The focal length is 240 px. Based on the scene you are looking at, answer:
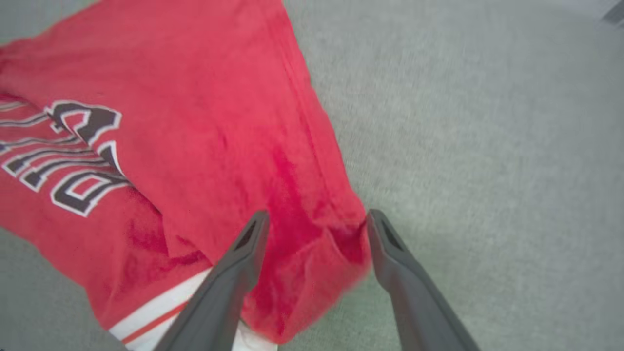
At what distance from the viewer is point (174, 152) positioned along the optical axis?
15.6cm

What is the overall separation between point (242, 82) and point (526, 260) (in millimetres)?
239

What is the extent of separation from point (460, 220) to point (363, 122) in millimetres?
103

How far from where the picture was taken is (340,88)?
210mm

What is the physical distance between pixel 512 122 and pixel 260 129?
20.9cm

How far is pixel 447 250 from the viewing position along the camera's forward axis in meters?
0.168

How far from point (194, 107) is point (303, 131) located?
0.259ft

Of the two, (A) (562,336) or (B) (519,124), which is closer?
(A) (562,336)

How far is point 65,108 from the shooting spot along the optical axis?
158 mm

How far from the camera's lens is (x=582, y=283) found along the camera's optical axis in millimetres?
161

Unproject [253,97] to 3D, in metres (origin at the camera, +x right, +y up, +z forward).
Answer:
(-0.041, 0.055, 0.171)

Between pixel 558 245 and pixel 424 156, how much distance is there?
0.377ft

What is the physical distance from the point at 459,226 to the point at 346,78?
0.150 metres

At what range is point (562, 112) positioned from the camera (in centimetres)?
20.2

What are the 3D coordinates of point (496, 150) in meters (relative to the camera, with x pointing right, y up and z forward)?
(0.149, 0.020, 0.192)

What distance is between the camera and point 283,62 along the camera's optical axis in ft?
0.592

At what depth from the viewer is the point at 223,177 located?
0.155m

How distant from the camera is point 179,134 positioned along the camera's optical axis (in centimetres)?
16.1

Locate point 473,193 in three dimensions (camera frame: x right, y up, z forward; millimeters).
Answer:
(121, -14, 180)
